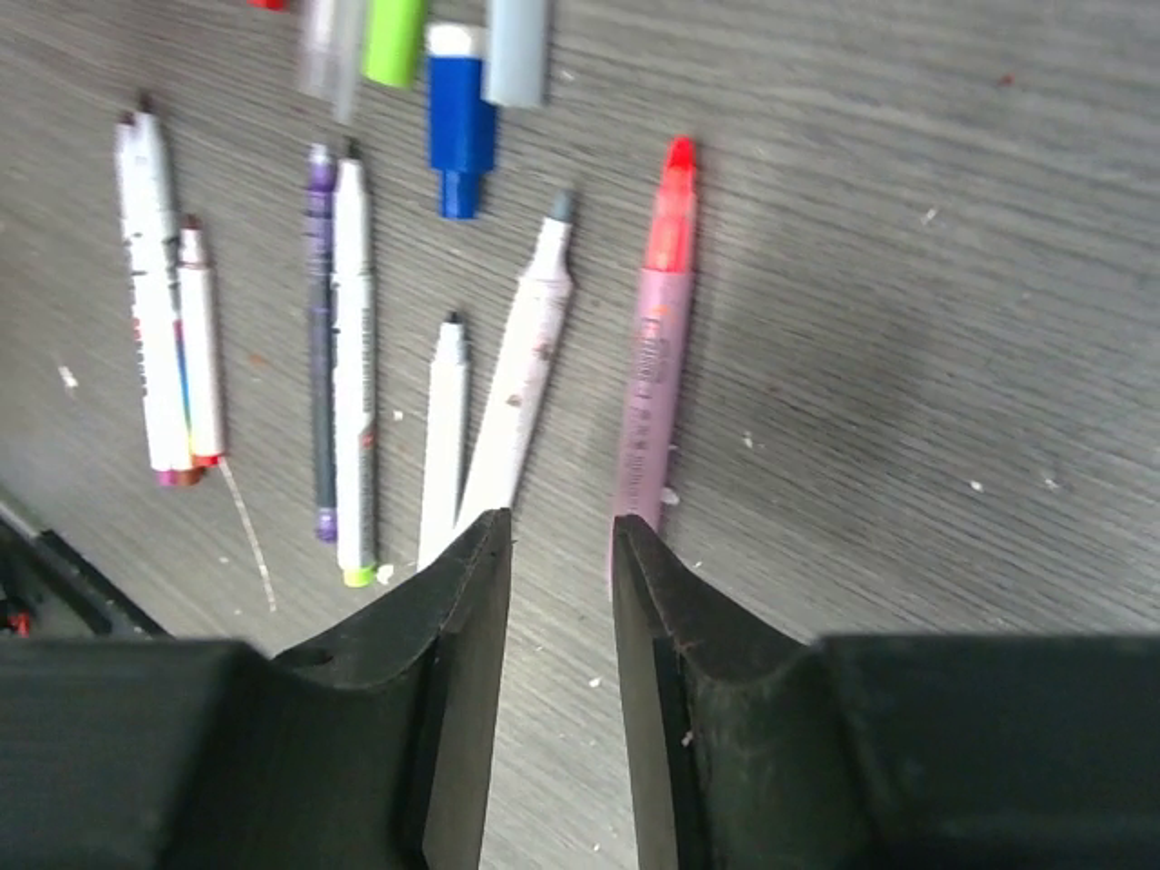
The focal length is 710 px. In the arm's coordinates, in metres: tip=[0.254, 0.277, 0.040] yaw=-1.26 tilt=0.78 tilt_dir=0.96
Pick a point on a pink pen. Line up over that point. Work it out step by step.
Pink pen: pixel (666, 276)
Going straight down, the gripper lands at: (620, 489)
Offset right in the image ≈ 0.013 m
Offset up in the image ≈ 0.050 m
Image right, in the arm's axes = (cos(yaw), sin(yaw)) = (cos(-1.26), sin(-1.26)) = (0.306, -0.952)
Image up, in the arm's axes = (-sin(yaw), cos(yaw)) = (0.952, 0.306)
Move = offset right · image right + offset up · image up = 0.013 · (0.306, -0.952) + 0.050 · (0.952, 0.306) = (0.052, 0.003) m
Target = tip + move = (0.254, 0.277) + (0.052, 0.003) = (0.306, 0.280) m
Length of the move = √(0.052² + 0.003²) = 0.052 m
Lined up before moving (within 0.02 m)? 0.052 ≥ 0.02, so no
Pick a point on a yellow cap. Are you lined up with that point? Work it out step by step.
Yellow cap: pixel (356, 579)
Going straight down, the gripper lands at: (620, 489)
Offset right in the image ≈ -0.092 m
Offset up in the image ≈ -0.047 m
Image right, in the arm's axes = (cos(yaw), sin(yaw)) = (cos(-1.26), sin(-1.26)) = (0.306, -0.952)
Image up, in the arm's axes = (-sin(yaw), cos(yaw)) = (0.952, 0.306)
Move = offset right · image right + offset up · image up = -0.092 · (0.306, -0.952) + (-0.047) · (0.952, 0.306) = (-0.073, 0.073) m
Target = tip + move = (0.254, 0.277) + (-0.073, 0.073) = (0.181, 0.350) m
Length of the move = √((-0.073)² + 0.073²) = 0.103 m
Lined up (within 0.02 m)? 0.103 ≥ 0.02, so no
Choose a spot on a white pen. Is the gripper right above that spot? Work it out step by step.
White pen: pixel (533, 327)
Going straight down, the gripper lands at: (620, 489)
Offset right in the image ≈ -0.019 m
Offset up in the image ≈ 0.039 m
Image right, in the arm's axes = (cos(yaw), sin(yaw)) = (cos(-1.26), sin(-1.26)) = (0.306, -0.952)
Image up, in the arm's axes = (-sin(yaw), cos(yaw)) = (0.952, 0.306)
Move = offset right · image right + offset up · image up = -0.019 · (0.306, -0.952) + 0.039 · (0.952, 0.306) = (0.031, 0.030) m
Target = tip + move = (0.254, 0.277) + (0.031, 0.030) = (0.285, 0.307) m
Length of the move = √(0.031² + 0.030²) = 0.043 m
Lined up (within 0.02 m)? 0.043 ≥ 0.02, so no
